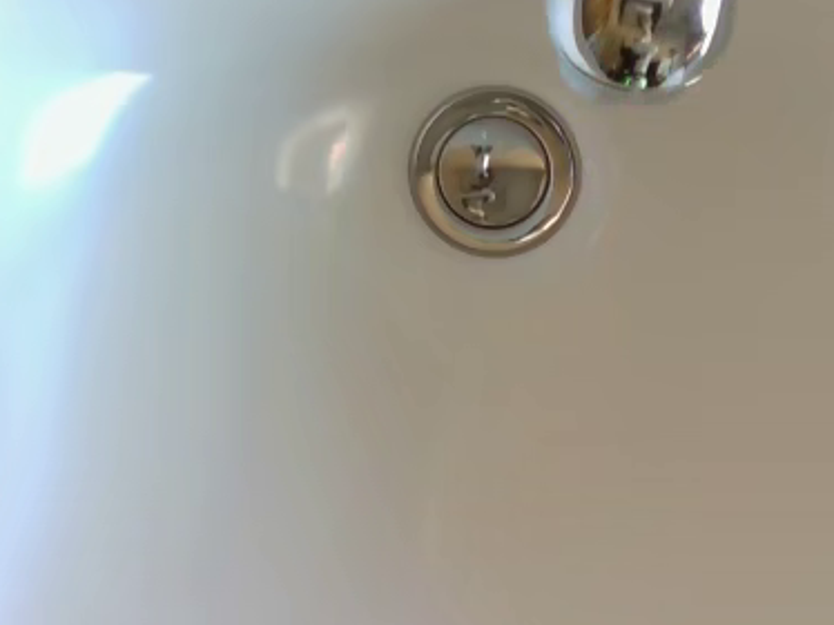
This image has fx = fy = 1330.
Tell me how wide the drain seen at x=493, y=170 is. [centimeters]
5.3 cm

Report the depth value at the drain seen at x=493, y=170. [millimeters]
423 mm

